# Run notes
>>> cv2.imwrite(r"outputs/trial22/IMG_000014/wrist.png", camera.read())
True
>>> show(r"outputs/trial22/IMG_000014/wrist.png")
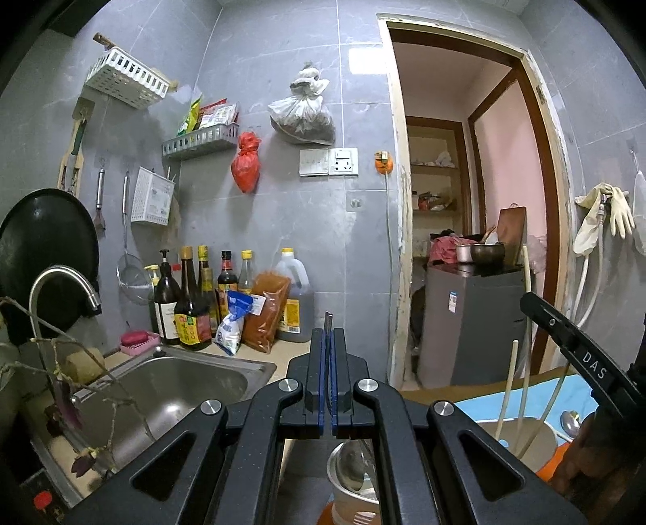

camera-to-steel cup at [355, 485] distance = 0.121 meters
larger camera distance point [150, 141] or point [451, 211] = Point [451, 211]
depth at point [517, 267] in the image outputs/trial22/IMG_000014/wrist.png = 1.066 meters
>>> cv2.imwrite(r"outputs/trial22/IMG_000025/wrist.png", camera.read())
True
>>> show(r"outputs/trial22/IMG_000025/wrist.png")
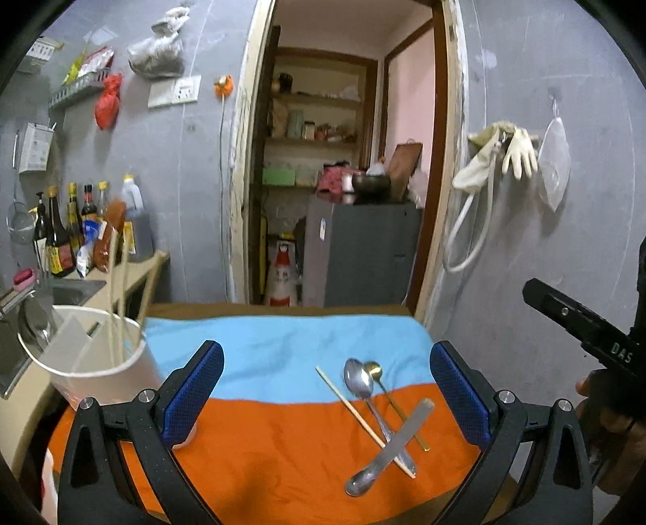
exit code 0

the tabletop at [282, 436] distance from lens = 0.214 meters
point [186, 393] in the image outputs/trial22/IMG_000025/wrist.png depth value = 0.071 meters
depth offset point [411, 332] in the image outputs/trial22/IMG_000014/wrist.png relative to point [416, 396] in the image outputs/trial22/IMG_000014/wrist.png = 1.340 meters
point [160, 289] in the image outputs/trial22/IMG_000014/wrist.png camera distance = 0.575 meters
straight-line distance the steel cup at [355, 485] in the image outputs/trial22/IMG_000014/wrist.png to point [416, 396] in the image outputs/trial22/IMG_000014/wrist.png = 0.287 meters
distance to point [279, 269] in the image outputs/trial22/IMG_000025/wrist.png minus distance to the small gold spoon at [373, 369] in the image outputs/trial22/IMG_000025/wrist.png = 1.416 meters
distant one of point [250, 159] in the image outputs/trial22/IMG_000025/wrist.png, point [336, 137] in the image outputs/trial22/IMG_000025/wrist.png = Point [336, 137] in the image outputs/trial22/IMG_000025/wrist.png
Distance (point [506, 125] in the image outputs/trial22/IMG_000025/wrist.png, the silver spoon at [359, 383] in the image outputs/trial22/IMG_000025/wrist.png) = 0.822 meters
